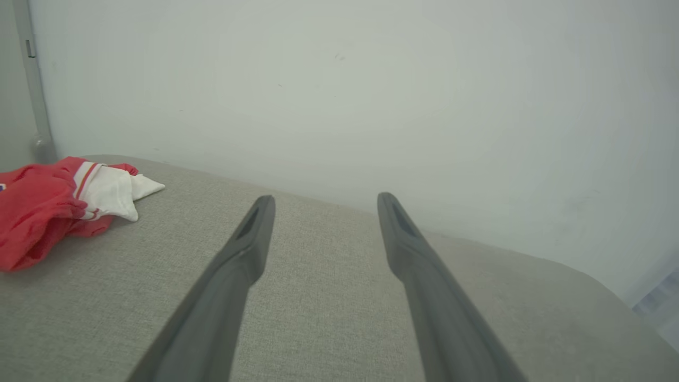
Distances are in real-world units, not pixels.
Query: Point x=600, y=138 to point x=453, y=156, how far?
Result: 37.7cm
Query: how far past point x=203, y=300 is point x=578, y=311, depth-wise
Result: 35.1cm
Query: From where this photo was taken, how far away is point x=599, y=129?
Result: 61.3cm
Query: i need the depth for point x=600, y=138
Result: 62.3cm
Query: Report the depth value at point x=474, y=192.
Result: 68.1cm
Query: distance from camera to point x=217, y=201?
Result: 40.2cm
